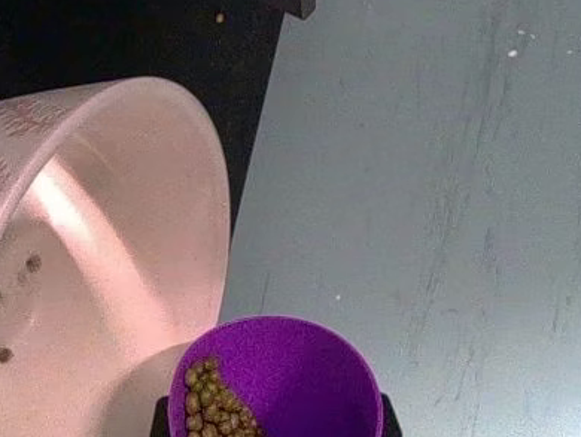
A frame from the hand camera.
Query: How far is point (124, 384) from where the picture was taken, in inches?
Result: Roughly 8.3 inches
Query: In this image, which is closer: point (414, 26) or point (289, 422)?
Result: Point (289, 422)
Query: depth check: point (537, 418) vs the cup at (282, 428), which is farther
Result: Point (537, 418)
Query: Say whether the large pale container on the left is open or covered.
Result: It is open, with no lid over its rim.
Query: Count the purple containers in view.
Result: One purple container.
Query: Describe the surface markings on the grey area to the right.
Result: It is marked with faint dark streaks and scuffs.
